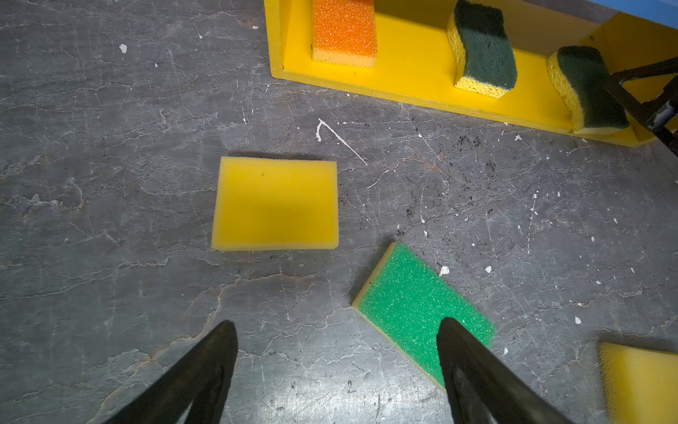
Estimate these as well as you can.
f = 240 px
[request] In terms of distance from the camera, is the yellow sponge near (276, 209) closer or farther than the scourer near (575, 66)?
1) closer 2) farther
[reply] 1
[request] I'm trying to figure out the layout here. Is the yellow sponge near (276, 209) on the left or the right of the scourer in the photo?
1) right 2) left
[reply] 2
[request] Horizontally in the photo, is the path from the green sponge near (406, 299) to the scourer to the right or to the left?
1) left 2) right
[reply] 2
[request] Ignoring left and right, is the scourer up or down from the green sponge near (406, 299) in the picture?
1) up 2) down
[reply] 1
